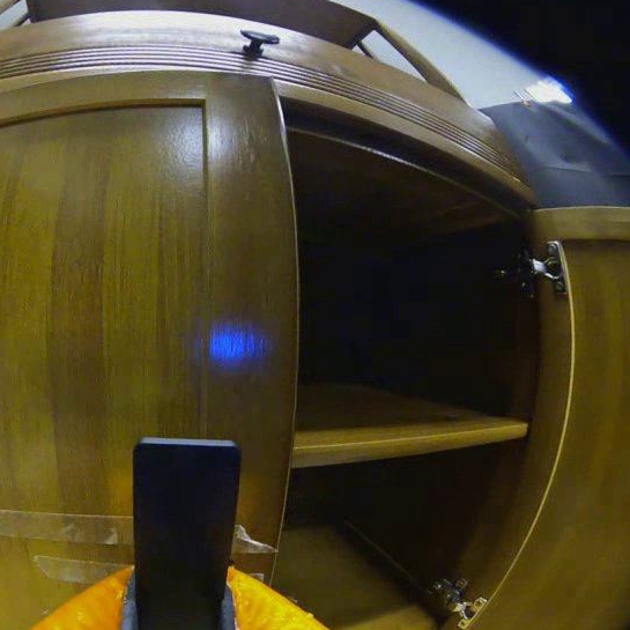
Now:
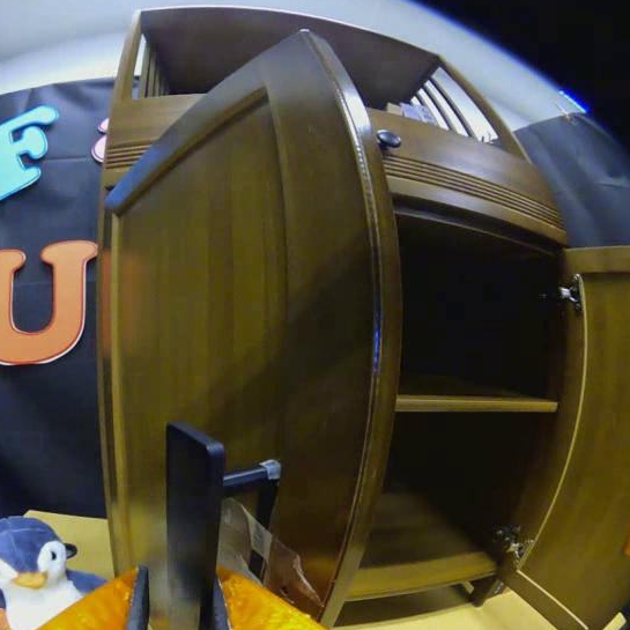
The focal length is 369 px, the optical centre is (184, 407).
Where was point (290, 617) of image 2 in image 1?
on the gripper
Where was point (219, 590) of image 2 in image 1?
on the gripper
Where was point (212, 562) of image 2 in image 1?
on the gripper
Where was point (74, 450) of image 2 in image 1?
out of view
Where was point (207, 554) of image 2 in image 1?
on the gripper
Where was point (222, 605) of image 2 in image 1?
on the gripper
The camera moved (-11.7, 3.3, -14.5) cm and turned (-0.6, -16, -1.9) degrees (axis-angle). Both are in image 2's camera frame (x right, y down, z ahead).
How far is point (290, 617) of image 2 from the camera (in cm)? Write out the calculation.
In image 1: it moves with the camera, so can't triangulate
Depth ≈ 9.2 cm
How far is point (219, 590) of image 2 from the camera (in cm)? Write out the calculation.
In image 1: it moves with the camera, so can't triangulate
Depth ≈ 11.3 cm
